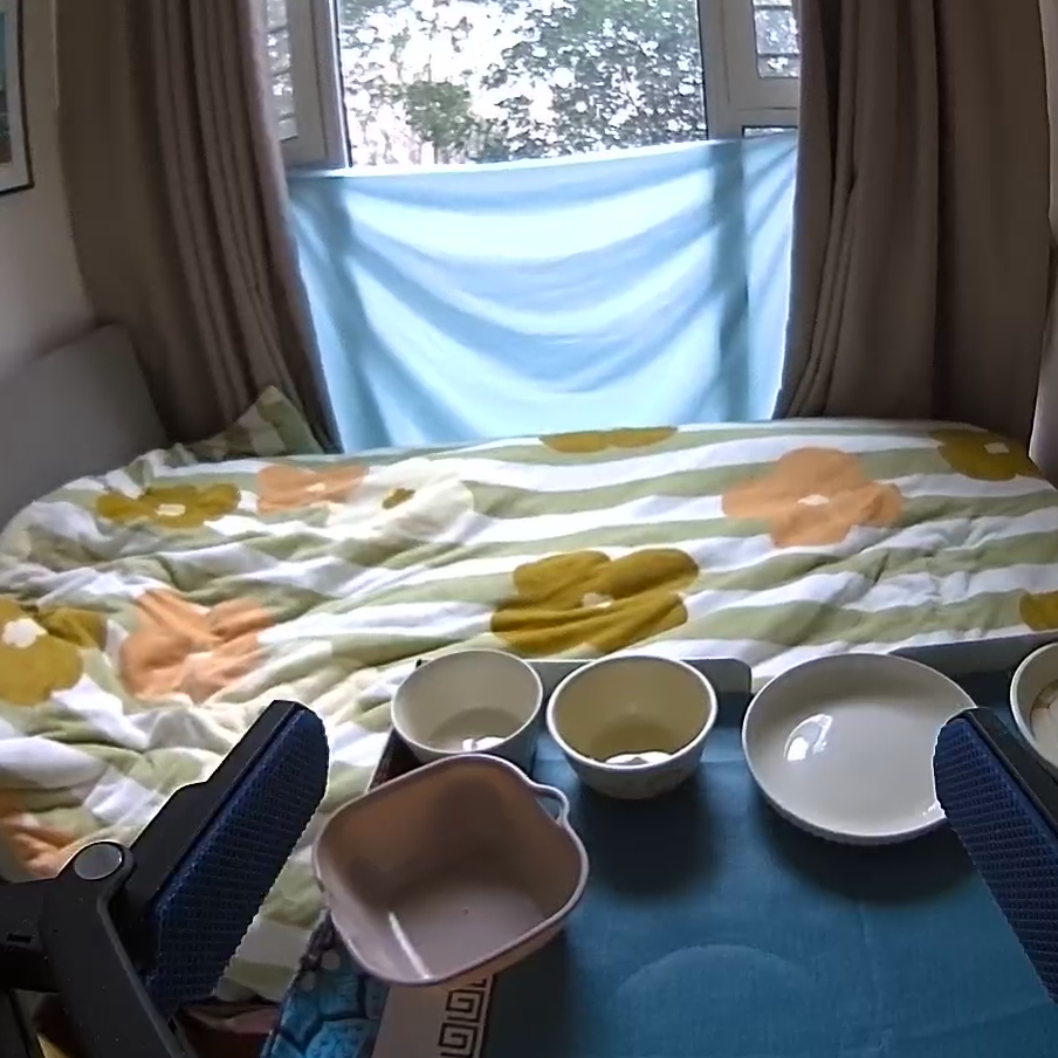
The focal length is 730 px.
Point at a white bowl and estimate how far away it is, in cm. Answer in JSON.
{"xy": [466, 708], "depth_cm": 53.8}
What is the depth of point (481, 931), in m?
0.379
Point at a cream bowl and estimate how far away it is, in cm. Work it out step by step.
Location: (632, 726)
Edge pixels: (548, 727), (712, 727)
Span in pixels = 712 - 548 = 164 px
Real span: about 11.5 cm
Depth = focal length * real span / span in pixels = 730 * 11.5 / 164 = 51.2 cm
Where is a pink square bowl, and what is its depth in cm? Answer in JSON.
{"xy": [448, 884], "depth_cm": 41.1}
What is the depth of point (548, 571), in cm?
103.3
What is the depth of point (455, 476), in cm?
127.0
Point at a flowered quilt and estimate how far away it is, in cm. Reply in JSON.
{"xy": [519, 562], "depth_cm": 106.6}
